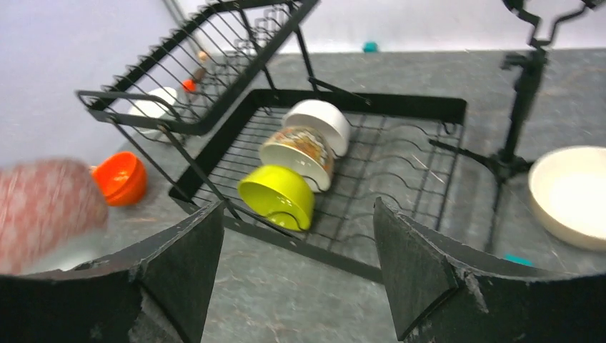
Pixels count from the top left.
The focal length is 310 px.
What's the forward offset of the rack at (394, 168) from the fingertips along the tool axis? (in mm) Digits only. 230
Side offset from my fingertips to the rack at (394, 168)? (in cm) 14.8 right
